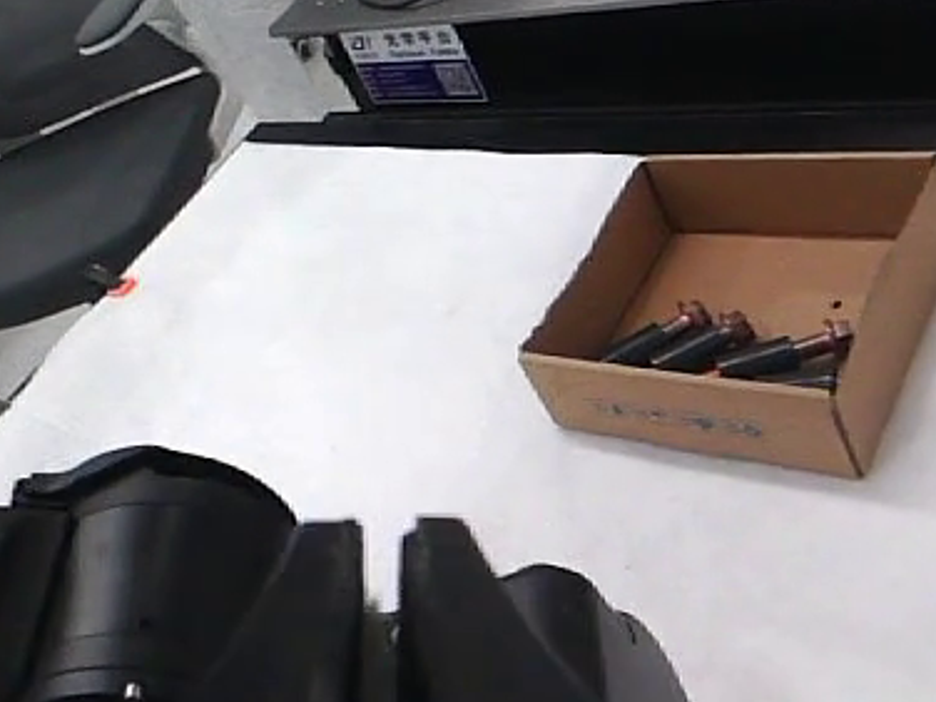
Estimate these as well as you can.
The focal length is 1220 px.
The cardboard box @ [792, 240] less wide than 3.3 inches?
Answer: no
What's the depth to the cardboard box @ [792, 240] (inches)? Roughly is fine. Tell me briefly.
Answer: In camera coordinates, the cardboard box @ [792, 240] has a depth of 24 inches.
